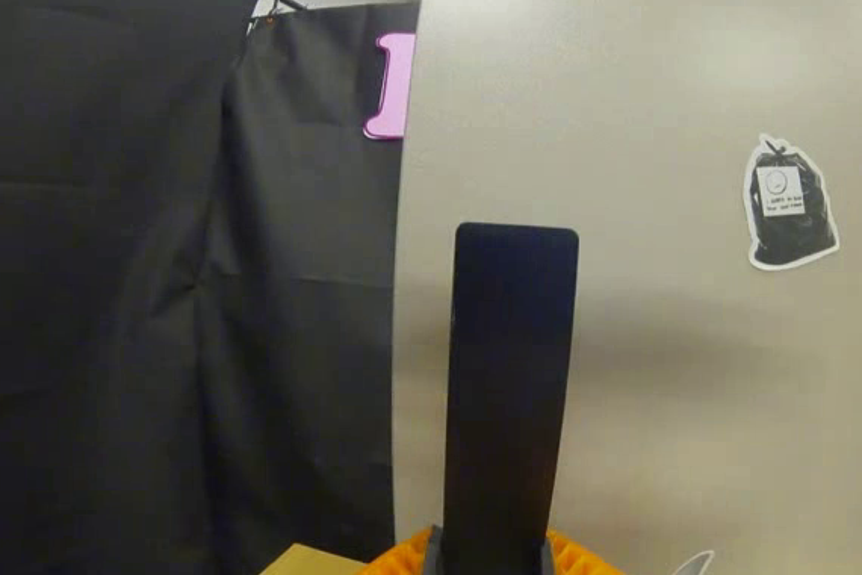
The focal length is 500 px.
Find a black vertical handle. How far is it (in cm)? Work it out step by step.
Position in the image: (510, 400)
Opposite edges: (448, 422), (561, 429)
Span in pixels = √((561 − 448)² + (429 − 422)²) = 113 px
Real span ≈ 2.9 cm
Depth = focal length × real span / span in pixels = 500 × 2.9 / 113 = 12.8 cm
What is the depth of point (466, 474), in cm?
12.8
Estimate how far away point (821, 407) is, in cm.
16.9
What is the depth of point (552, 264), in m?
0.120
